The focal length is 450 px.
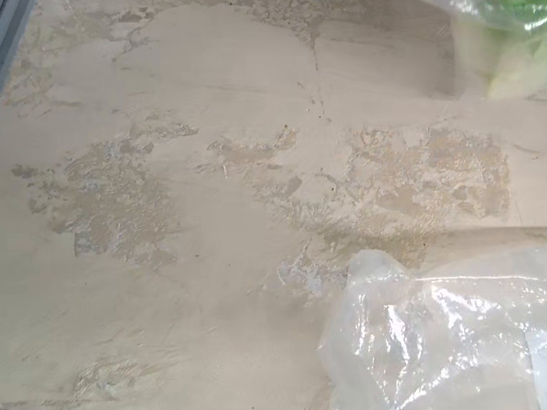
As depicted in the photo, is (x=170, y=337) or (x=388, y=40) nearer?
(x=170, y=337)

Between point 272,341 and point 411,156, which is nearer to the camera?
point 272,341

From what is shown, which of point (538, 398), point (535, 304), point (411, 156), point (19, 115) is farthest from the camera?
point (19, 115)

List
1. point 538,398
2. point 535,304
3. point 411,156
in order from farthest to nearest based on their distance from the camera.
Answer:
point 411,156, point 535,304, point 538,398

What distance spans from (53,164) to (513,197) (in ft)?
1.21

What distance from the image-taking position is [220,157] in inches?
15.11

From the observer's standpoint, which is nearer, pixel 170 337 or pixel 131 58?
pixel 170 337

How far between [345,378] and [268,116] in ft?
0.70

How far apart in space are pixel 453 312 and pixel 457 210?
8.1 centimetres

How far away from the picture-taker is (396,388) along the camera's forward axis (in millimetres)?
295

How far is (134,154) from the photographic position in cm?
39.0

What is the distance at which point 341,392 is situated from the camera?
298 millimetres

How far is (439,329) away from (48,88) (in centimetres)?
36.3

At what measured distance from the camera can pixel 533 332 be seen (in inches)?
11.81

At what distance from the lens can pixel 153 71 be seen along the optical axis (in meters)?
0.43

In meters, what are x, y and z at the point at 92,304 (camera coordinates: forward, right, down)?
(0.341, -0.117, 0.064)

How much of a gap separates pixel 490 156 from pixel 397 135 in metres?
0.09

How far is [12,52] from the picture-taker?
1.472ft

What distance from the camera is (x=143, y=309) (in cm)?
33.6

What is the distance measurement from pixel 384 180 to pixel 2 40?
0.35 metres

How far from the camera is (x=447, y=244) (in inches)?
13.24

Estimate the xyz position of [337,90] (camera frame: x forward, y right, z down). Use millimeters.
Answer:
(407, 61, -97)

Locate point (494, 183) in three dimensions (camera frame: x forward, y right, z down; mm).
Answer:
(356, 189, -18)
